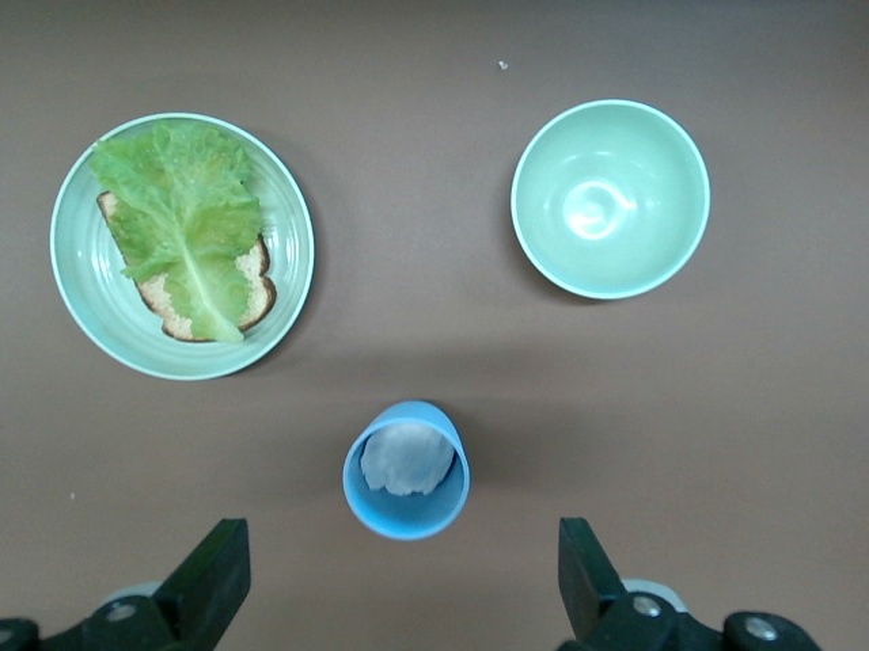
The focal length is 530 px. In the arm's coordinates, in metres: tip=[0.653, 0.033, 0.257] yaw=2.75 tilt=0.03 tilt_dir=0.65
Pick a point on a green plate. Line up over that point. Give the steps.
Green plate: at (103, 301)
Going straight down, the gripper lands at: (431, 370)
Gap right in the image ≈ -0.255 m
Gap up in the image ≈ 0.061 m
Image right, in the arm's axes = (cos(yaw), sin(yaw)) = (cos(2.75), sin(2.75)) = (-0.924, 0.382)
Image up, in the arm's axes = (-sin(yaw), cos(yaw)) = (-0.382, -0.924)
Move = gap right * image right + gap up * image up = -0.255 * (-0.924, 0.382) + 0.061 * (-0.382, -0.924) = (0.212, -0.154) m
New position = tip + move = (0.653, 0.033) + (0.212, -0.154) = (0.865, -0.121) m
Length of the move = sqrt(0.212^2 + (-0.154)^2) = 0.262 m
Lined up before moving (within 0.02 m)? 0.262 >= 0.02, so no
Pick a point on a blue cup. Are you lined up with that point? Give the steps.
Blue cup: at (414, 516)
Going straight down, the gripper lands at: (431, 370)
Gap right in the image ≈ -0.012 m
Gap up in the image ≈ -0.087 m
Image right, in the arm's axes = (cos(yaw), sin(yaw)) = (cos(2.75), sin(2.75)) = (-0.924, 0.382)
Image up, in the arm's axes = (-sin(yaw), cos(yaw)) = (-0.382, -0.924)
Move = gap right * image right + gap up * image up = -0.012 * (-0.924, 0.382) + (-0.087) * (-0.382, -0.924) = (0.044, 0.076) m
New position = tip + move = (0.653, 0.033) + (0.044, 0.076) = (0.697, 0.109) m
Length of the move = sqrt(0.044^2 + 0.076^2) = 0.088 m
Lined up (within 0.02 m)? 0.088 >= 0.02, so no
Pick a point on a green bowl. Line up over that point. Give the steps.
Green bowl: at (611, 182)
Going straight down, the gripper lands at: (431, 370)
Gap right in the image ≈ 0.139 m
Gap up in the image ≈ 0.144 m
Image right, in the arm's axes = (cos(yaw), sin(yaw)) = (cos(2.75), sin(2.75)) = (-0.924, 0.382)
Image up, in the arm's axes = (-sin(yaw), cos(yaw)) = (-0.382, -0.924)
Move = gap right * image right + gap up * image up = 0.139 * (-0.924, 0.382) + 0.144 * (-0.382, -0.924) = (-0.183, -0.080) m
New position = tip + move = (0.653, 0.033) + (-0.183, -0.080) = (0.470, -0.047) m
Length of the move = sqrt((-0.183)^2 + (-0.080)^2) = 0.200 m
Lined up before moving (within 0.02 m)? 0.200 >= 0.02, so no
